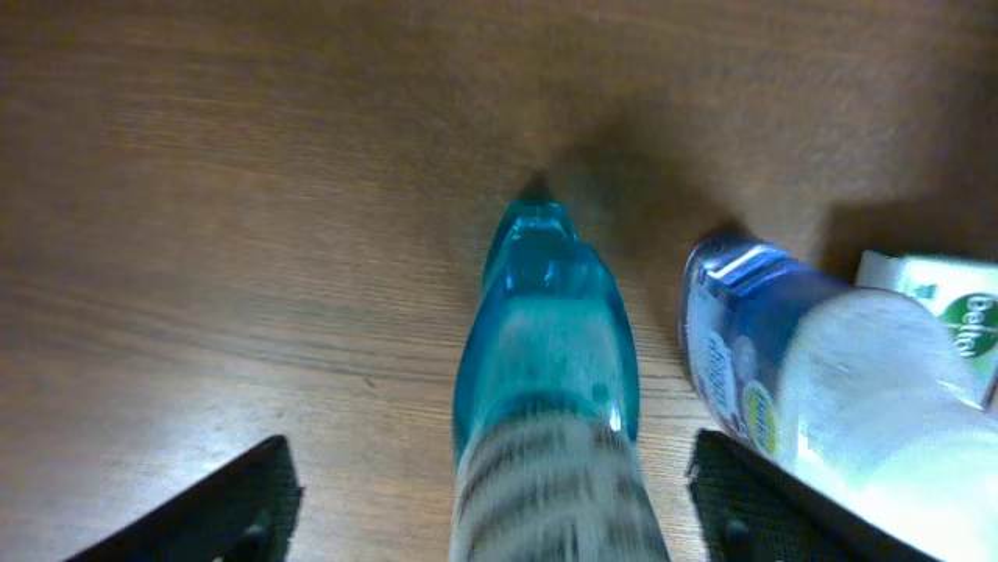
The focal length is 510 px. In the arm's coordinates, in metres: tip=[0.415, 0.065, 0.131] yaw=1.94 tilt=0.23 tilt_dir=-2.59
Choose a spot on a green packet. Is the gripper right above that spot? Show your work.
Green packet: pixel (951, 283)
Going straight down, the gripper lands at: (513, 287)
Error right in the image ≈ 0.172 m
Error up in the image ≈ 0.013 m
Image right, in the arm's axes = (cos(yaw), sin(yaw)) = (cos(1.94), sin(1.94)) = (-0.361, 0.933)
Image up, in the arm's axes = (-sin(yaw), cos(yaw)) = (-0.933, -0.361)
Move = error right × image right + error up × image up = 0.172 × (-0.361, 0.933) + 0.013 × (-0.933, -0.361) = (-0.074, 0.156) m
Target = tip + move = (0.415, 0.065) + (-0.074, 0.156) = (0.341, 0.221) m
Length of the move = √((-0.074)² + 0.156²) = 0.173 m
Lined up (within 0.02 m)? 0.173 ≥ 0.02, so no
